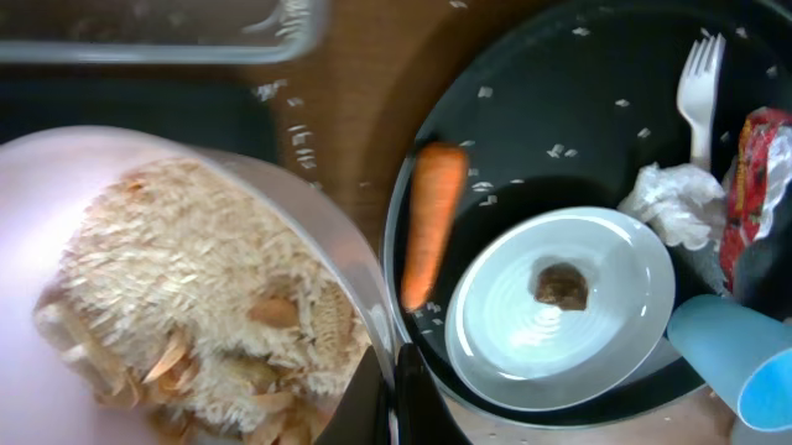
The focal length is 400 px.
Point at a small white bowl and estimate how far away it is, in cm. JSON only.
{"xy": [540, 356], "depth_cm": 34.6}
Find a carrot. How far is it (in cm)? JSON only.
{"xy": [441, 165], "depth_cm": 25.4}
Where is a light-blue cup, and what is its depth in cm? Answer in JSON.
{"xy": [730, 340], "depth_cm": 29.4}
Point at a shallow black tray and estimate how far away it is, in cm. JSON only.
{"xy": [557, 72], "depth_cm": 26.7}
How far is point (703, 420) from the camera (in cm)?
39.3
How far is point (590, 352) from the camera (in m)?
0.349
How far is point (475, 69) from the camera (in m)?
0.262
